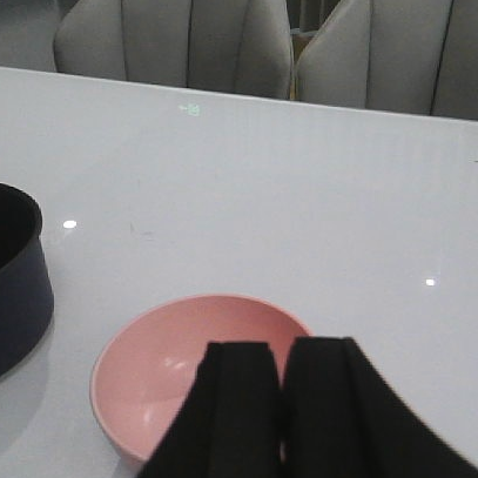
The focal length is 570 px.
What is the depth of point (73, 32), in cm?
107.5
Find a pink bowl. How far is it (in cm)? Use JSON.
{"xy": [145, 369], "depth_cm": 37.1}
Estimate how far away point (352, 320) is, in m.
0.454
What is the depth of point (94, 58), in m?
1.102
